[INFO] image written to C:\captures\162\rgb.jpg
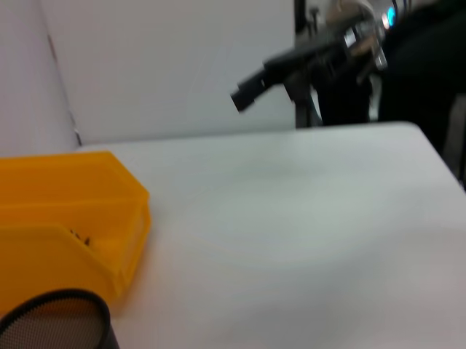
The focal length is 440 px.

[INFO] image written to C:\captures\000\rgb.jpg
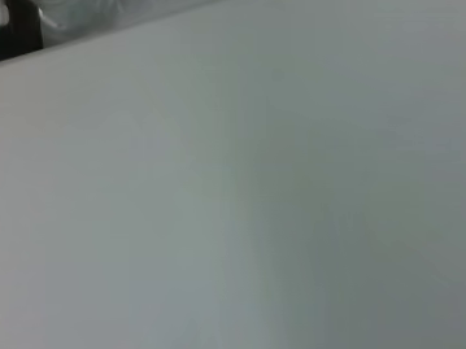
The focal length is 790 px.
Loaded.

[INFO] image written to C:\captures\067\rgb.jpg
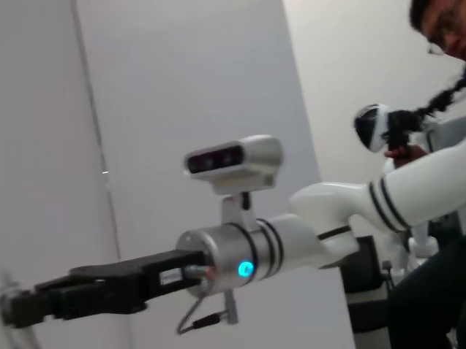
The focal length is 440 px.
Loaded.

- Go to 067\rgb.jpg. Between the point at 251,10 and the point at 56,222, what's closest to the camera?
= point at 56,222
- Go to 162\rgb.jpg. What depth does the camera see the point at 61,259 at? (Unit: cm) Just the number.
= 39.5
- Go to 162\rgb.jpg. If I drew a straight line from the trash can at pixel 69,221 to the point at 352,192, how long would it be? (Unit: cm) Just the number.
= 35.6
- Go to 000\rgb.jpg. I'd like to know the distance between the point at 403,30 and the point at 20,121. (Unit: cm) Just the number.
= 9.3
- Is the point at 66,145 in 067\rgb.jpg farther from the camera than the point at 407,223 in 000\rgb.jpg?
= yes
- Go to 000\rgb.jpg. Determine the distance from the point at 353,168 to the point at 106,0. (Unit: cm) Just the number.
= 54.8
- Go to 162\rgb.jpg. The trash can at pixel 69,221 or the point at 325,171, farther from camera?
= point at 325,171
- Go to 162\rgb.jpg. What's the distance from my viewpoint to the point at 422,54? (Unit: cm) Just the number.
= 106.1
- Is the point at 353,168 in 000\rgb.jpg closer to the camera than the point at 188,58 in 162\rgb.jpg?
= yes
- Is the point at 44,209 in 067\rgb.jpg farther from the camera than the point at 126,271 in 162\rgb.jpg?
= yes
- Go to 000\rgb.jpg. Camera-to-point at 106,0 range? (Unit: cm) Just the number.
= 69.6
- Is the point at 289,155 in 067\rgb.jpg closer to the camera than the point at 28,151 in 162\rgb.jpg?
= no
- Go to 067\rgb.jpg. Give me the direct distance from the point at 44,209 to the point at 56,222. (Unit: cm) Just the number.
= 3.1
